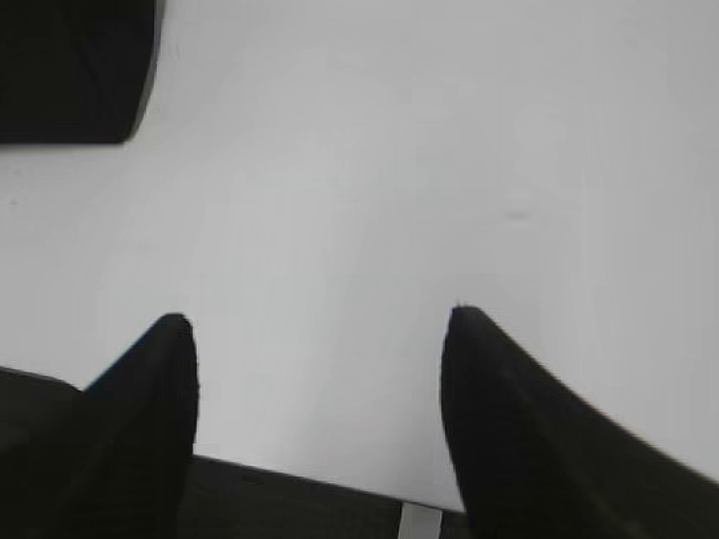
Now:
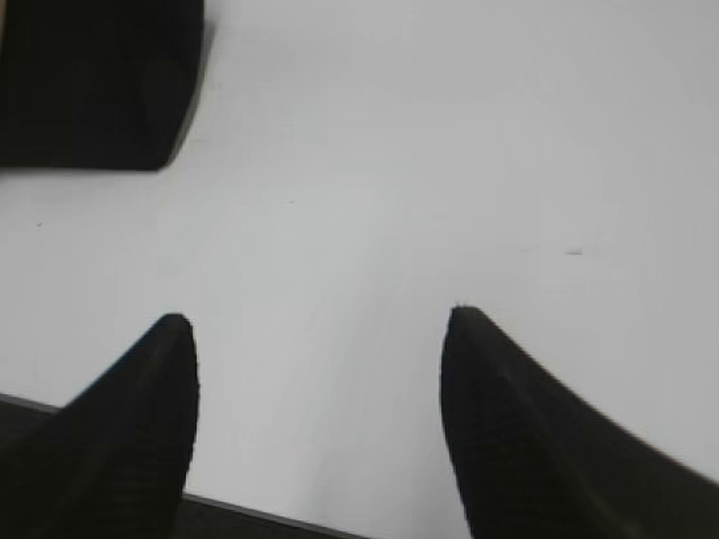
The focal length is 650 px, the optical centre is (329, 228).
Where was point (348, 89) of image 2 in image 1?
[304, 49]
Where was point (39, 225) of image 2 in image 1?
[12, 202]
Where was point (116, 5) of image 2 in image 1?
[66, 1]
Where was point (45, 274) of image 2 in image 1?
[24, 251]
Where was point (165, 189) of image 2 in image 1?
[131, 161]
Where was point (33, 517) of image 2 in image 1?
on the gripper
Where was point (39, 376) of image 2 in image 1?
[29, 349]
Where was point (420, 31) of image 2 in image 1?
out of view
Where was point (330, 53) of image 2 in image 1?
[284, 9]
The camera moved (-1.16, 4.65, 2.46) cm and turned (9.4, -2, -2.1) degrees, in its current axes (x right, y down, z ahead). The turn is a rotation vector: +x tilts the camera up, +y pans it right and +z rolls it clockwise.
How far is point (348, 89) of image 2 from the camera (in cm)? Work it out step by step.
Same point in image 1: (304, 49)
Lens distortion: small
Without the rotation = (304, 49) rotated by (-9.4, 2, 2.1) degrees = (332, 159)
Parallax in y = 159 - 89 = 70 px
Pixels from centre = 159 - 228 = -69 px
Depth = (focal length * move down - pixels from centre * move ahead) / parallax = (650 * 4.65 - (-69) * 2.46) / 70 = (3022.5 - (-169.74)) / 70 = 3192.24 / 70 = 45.6 cm
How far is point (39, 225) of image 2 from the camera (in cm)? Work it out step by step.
Same point in image 1: (12, 202)
Lens distortion: small
Without the rotation = (12, 202) rotated by (-9.4, 2, 2.1) degrees = (37, 297)
Parallax in y = 297 - 225 = 72 px
Pixels from centre = 297 - 228 = 69 px
Depth = (focal length * move down - pixels from centre * move ahead) / parallax = (650 * 4.65 - 69 * 2.46) / 72 = (3022.5 - 169.74) / 72 = 2852.76 / 72 = 39.6 cm
